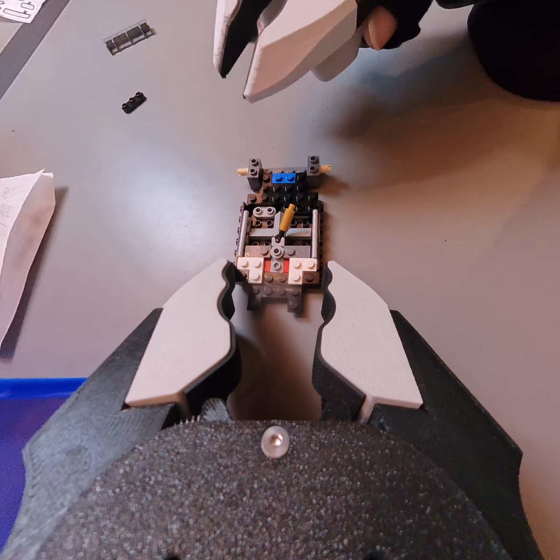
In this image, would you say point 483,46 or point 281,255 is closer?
point 281,255

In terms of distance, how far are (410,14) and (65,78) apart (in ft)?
1.050

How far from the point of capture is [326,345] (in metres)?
0.076

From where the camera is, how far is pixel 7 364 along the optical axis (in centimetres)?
15.6

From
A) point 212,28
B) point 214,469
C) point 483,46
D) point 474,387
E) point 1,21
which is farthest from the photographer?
point 1,21

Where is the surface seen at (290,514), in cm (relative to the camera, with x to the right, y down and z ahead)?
(0.2, 4.0, 4.0)

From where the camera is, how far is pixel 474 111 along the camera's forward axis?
0.167m

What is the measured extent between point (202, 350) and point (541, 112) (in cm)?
25.8

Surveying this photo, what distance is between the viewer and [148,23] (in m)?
0.249

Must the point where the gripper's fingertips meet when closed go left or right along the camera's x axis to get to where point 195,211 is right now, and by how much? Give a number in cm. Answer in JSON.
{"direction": "left", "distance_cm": 6.1}

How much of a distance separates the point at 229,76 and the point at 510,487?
0.291 m

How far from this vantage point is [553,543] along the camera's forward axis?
100mm

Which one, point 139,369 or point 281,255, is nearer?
point 139,369

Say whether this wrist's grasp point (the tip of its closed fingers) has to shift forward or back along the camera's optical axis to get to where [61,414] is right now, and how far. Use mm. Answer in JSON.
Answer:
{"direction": "back", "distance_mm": 87}

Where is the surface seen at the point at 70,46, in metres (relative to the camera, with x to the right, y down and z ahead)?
(-0.227, -0.254, 0.255)

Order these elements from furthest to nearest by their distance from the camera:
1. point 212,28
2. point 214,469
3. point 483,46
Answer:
1. point 212,28
2. point 483,46
3. point 214,469

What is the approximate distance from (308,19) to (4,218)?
0.246 meters

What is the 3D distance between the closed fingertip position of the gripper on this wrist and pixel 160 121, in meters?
0.176

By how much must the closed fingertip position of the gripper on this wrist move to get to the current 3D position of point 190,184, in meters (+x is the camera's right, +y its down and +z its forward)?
(-0.068, -0.064, 0.038)

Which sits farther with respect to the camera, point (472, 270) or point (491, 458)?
point (472, 270)

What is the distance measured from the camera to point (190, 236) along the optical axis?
6.61 inches

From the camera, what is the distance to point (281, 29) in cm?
9.9

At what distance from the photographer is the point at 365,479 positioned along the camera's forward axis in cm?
4.4

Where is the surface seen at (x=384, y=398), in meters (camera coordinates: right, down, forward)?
(0.027, 0.031, 0.061)

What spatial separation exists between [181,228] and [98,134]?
0.446 ft

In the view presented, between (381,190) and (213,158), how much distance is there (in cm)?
12.9

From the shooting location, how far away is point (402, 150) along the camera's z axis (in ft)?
0.543
